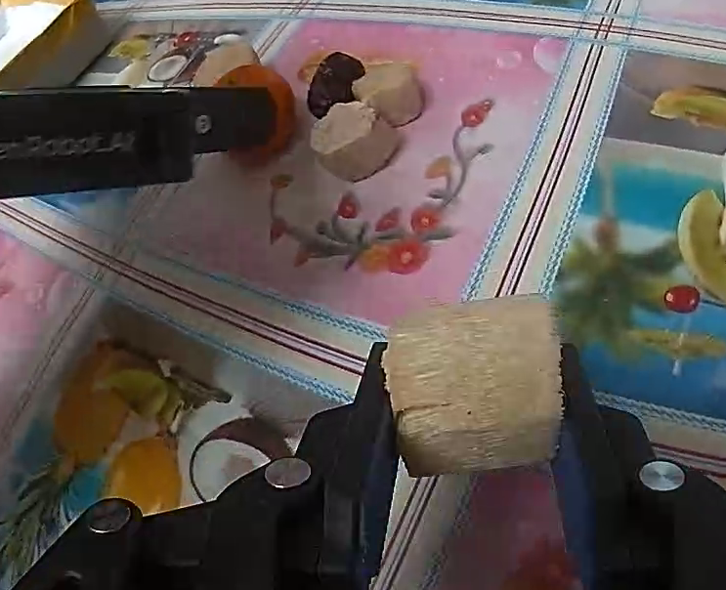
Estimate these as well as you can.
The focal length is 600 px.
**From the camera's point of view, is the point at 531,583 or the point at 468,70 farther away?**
point at 468,70

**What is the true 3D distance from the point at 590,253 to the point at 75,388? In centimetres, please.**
17

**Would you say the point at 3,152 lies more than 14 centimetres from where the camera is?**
No.

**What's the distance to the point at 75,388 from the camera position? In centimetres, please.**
19

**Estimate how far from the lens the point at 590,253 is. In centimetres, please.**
15

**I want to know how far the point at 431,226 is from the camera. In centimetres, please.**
18

